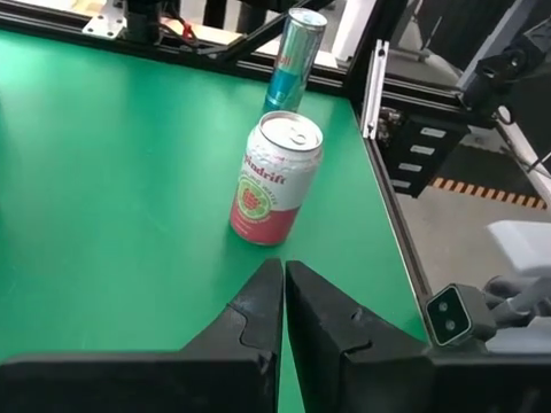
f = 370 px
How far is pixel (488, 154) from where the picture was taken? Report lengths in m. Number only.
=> 2.518
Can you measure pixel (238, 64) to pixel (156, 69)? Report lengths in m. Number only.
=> 0.131
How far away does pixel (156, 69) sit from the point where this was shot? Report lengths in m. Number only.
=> 0.562
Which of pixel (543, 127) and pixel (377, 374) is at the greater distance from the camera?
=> pixel (543, 127)
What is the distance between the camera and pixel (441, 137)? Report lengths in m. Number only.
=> 0.715
